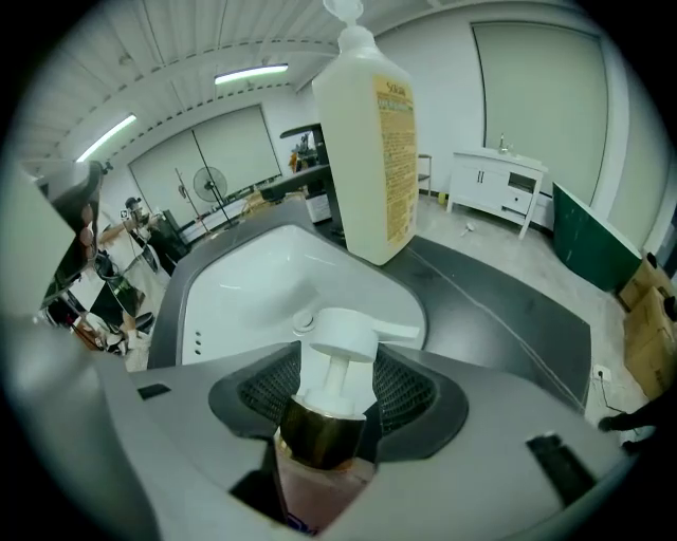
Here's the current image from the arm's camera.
[INFO] far object the tall cream pump bottle located at (370,138) vs pixel (215,204): pixel (215,204)
[INFO] more distant: pixel (208,178) or pixel (287,245): pixel (208,178)
[INFO] pixel (287,245) / the tall cream pump bottle located at (370,138) distance: 0.29 m
